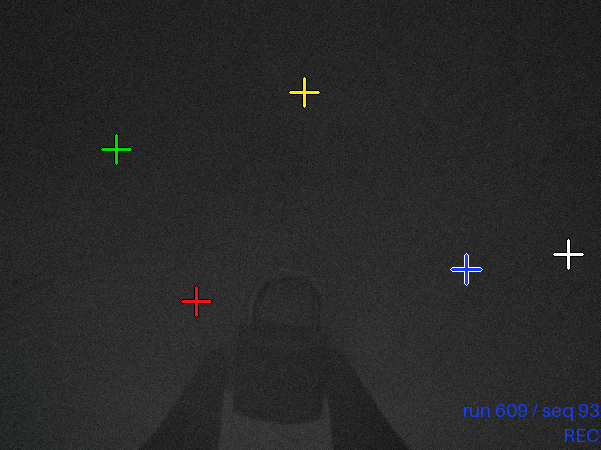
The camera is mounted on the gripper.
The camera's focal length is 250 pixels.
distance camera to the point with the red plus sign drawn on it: 9.2 centimeters
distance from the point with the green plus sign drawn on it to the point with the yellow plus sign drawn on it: 6.6 centimeters
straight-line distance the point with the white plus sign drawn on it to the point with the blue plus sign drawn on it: 3.5 centimeters
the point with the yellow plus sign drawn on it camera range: 8.2 centimeters
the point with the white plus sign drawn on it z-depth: 9.7 centimeters
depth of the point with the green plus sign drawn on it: 8.1 centimeters
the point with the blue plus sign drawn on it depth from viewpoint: 9.6 centimeters
